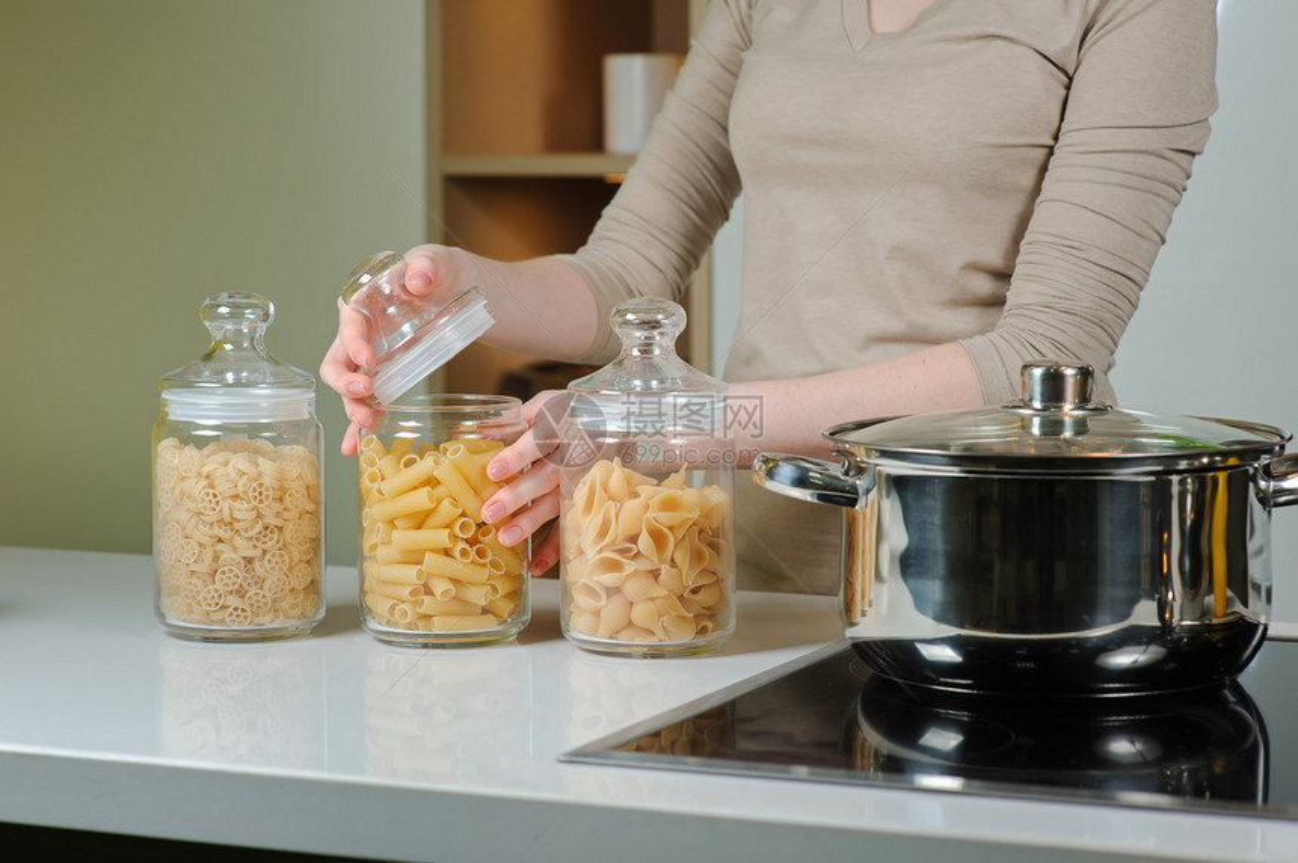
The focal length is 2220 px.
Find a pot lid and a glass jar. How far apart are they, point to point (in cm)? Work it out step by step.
Pot lid: pixel (1061, 433), depth ≈ 115.7 cm
Glass jar: pixel (648, 498), depth ≈ 128.9 cm
Offset across the image ≈ 21.9 cm
Depth offset = 128.9 - 115.7 = 13.2 cm
Distance = √(offset across the image² + depth offset²) = √(21.9² + 13.2²) = 25.6 cm
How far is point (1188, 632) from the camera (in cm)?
115.6
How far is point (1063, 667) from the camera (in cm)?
114.8
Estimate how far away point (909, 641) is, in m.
1.178
